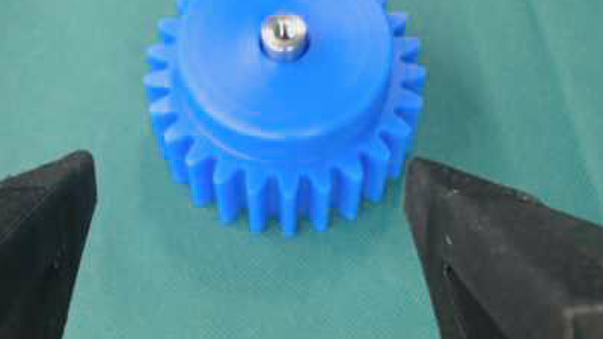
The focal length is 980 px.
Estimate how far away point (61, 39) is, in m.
0.32
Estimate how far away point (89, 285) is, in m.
0.28
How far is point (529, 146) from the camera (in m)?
0.30
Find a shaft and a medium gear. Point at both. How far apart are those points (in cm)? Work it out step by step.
Shaft: at (285, 35), depth ~ 26.0 cm
Medium gear: at (285, 98), depth ~ 25.7 cm
Gap in the image plane ~ 1.7 cm
Depth gap = 26.0 - 25.7 = 0.3 cm
Total distance = sqrt(gap in the image plane**2 + depth gap**2) = sqrt(1.7**2 + 0.3**2) = 1.7 cm
